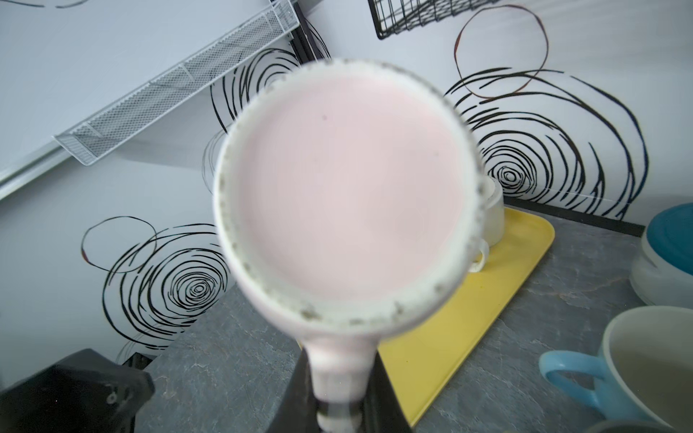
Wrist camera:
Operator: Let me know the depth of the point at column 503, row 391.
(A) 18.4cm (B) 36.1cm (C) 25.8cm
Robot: C
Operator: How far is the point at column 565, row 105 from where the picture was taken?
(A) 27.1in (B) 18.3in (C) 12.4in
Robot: C
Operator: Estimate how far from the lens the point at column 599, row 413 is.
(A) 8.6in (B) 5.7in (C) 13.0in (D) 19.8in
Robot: A
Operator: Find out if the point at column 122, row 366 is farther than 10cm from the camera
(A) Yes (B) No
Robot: A
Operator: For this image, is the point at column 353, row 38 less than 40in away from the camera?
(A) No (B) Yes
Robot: B
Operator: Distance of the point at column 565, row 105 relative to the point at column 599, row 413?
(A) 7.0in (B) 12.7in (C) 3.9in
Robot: B
